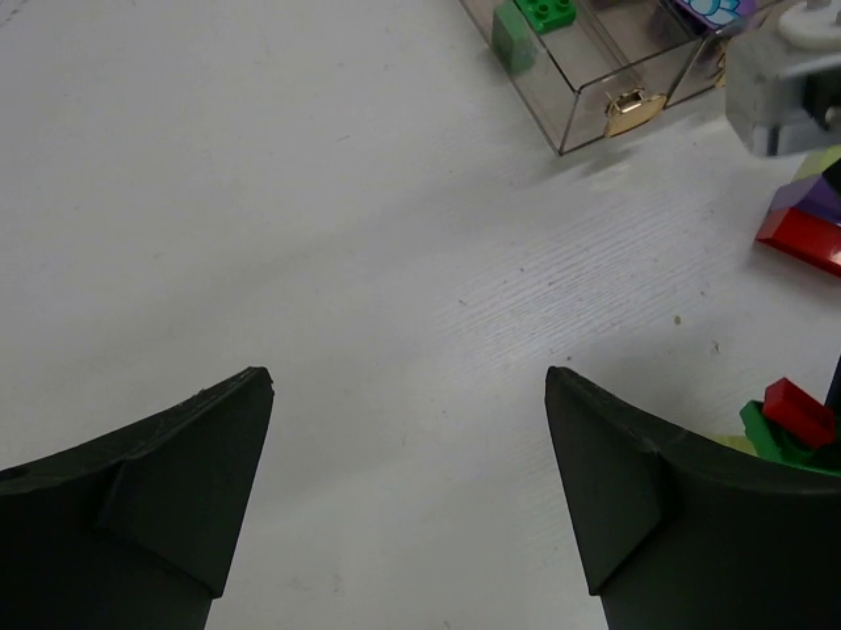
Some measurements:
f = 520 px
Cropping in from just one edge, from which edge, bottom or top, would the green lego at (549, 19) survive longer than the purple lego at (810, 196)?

bottom

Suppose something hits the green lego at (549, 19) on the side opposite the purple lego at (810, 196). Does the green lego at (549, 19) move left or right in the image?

right

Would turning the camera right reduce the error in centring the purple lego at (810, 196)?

yes

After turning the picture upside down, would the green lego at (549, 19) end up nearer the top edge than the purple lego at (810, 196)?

no

